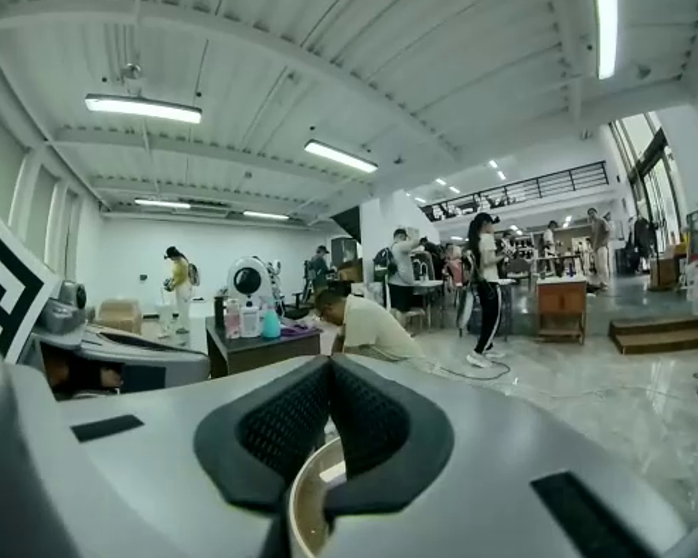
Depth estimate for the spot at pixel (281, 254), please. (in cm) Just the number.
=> 506.8
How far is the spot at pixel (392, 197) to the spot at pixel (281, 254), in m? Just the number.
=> 2.947
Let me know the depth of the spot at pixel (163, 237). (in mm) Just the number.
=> 3725
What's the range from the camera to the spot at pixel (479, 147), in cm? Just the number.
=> 265.0
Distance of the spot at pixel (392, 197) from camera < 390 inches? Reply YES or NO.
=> YES
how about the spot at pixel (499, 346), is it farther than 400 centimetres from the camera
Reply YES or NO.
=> NO
